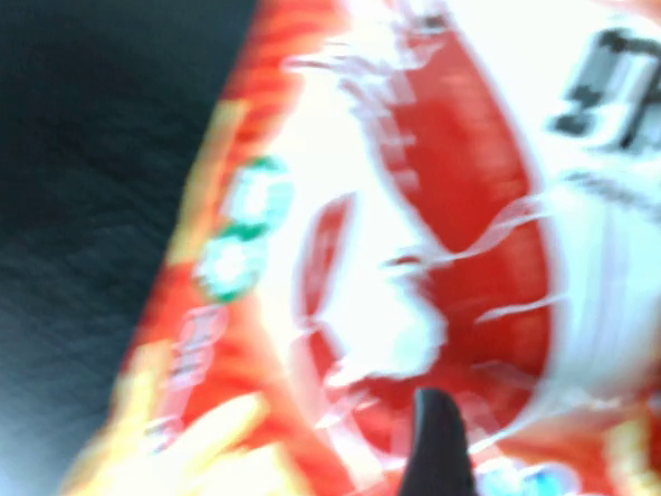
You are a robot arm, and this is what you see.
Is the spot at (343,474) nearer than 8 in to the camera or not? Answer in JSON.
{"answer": true}
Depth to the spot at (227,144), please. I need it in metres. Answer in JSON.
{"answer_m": 0.18}
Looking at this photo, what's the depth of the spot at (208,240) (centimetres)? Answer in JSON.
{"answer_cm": 17}
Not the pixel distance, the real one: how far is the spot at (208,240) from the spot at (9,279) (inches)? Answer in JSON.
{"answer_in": 3}
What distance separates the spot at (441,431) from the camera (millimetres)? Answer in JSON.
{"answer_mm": 97}
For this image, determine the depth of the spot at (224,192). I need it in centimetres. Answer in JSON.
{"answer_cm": 17}
